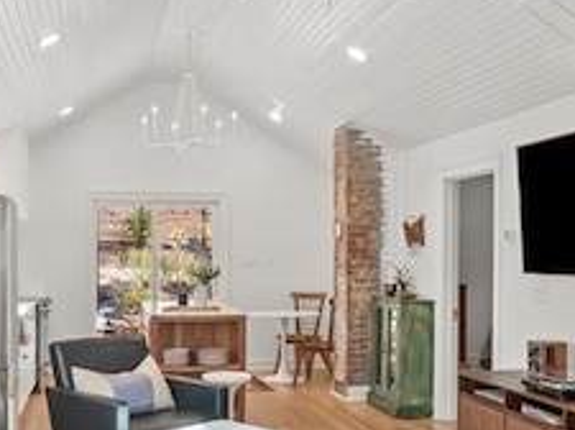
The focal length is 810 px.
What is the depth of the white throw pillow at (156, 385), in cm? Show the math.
Edges: (143, 359), (171, 409)
Physical span ≈ 34.2 cm
Span in pixels = √((171 − 143)² + (409 − 359)²) = 57 px
Distance = focal length × physical span ÷ span in pixels = 810 × 34.2 ÷ 57 = 486.0 cm
